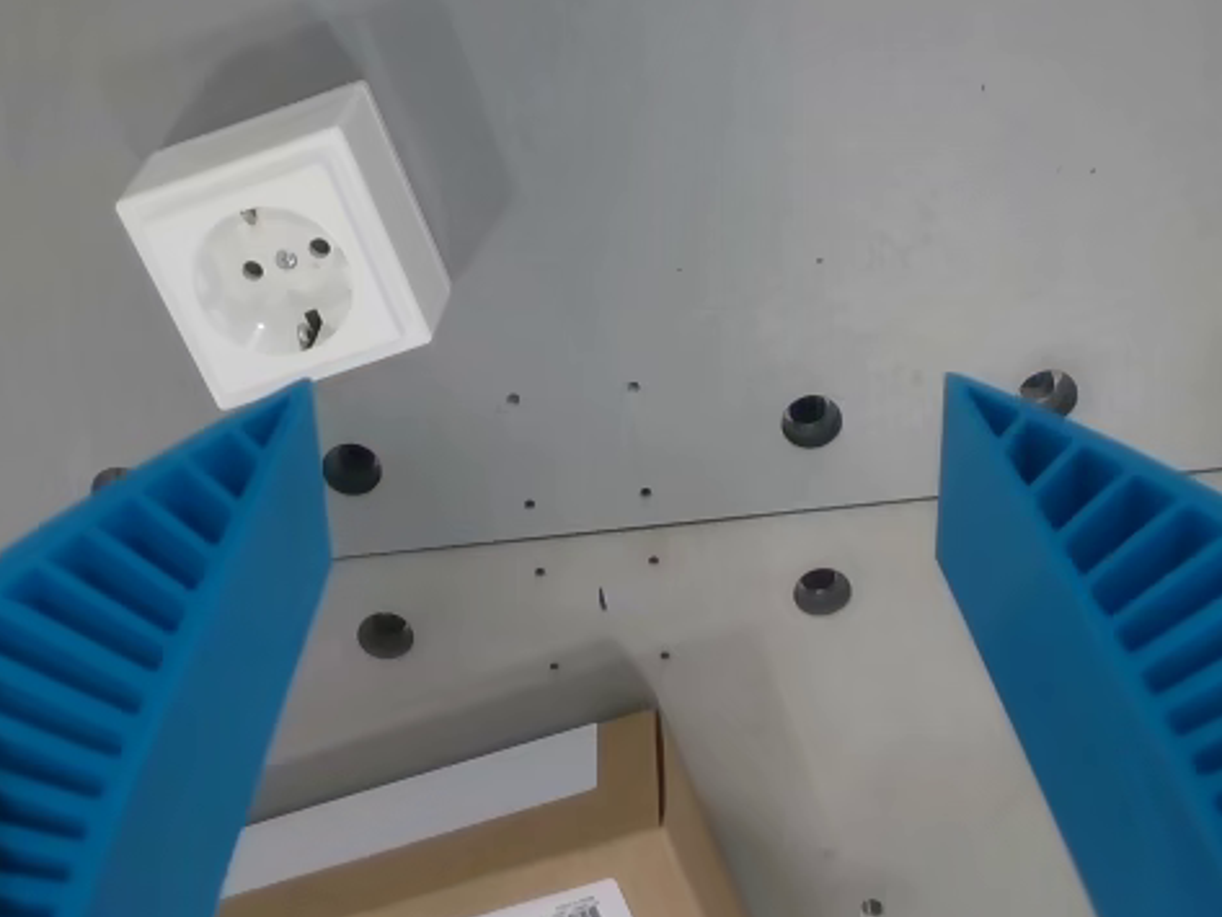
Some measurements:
To grasp the white socket at 275,226, what opening width is needed? Around 7.0 centimeters across.
How far does the camera sit from the cardboard box at 546,876? 46.2 centimeters or so.
